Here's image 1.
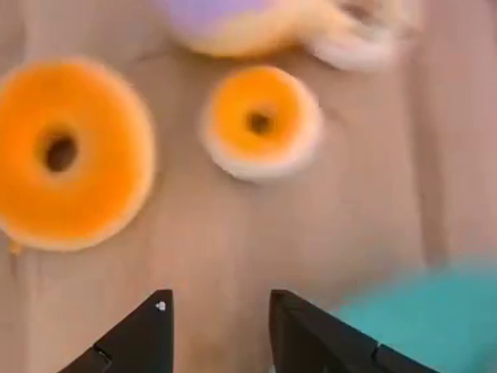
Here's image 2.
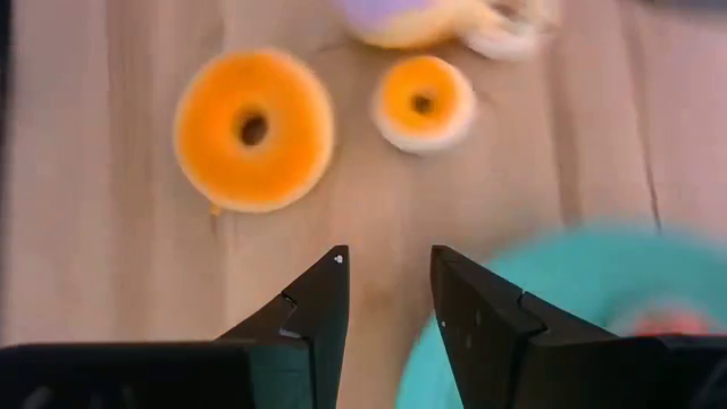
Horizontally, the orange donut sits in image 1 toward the left.
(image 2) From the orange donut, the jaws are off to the right as seen in the photo.
